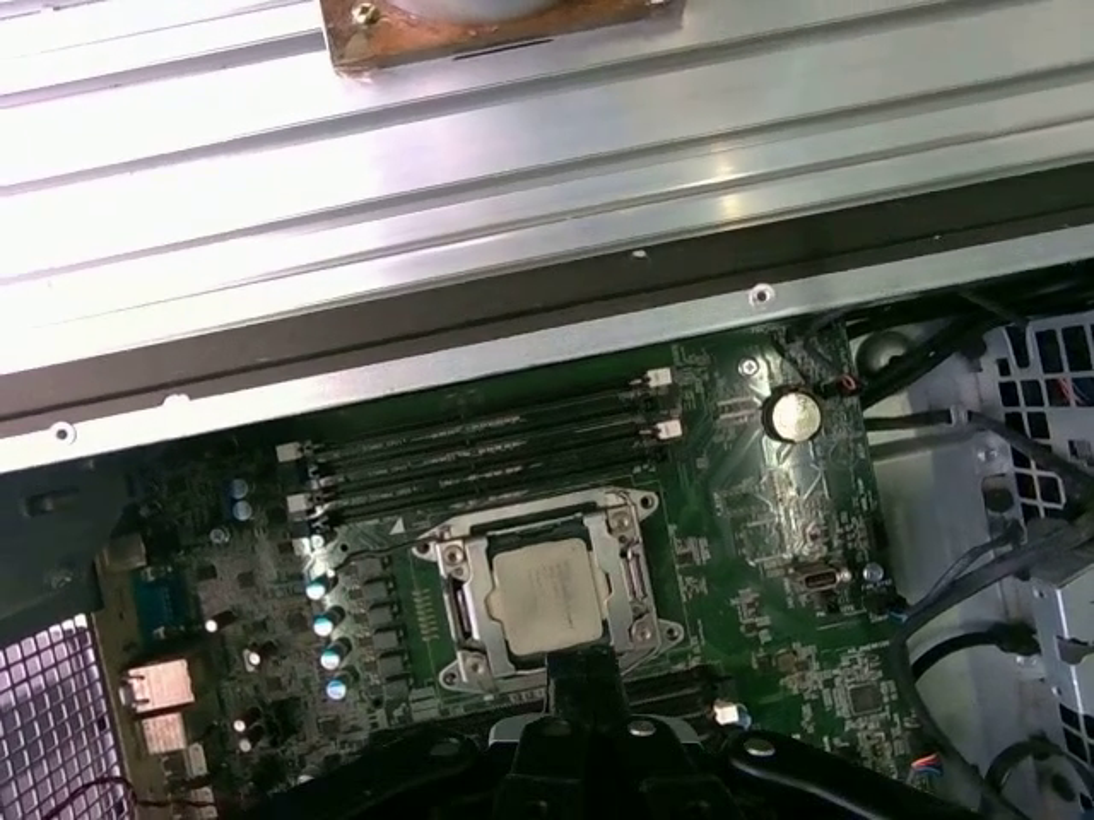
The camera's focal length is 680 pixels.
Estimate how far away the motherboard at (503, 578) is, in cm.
27.4
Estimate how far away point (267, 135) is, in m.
0.299
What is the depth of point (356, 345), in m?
0.129
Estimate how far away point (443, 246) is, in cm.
30.1
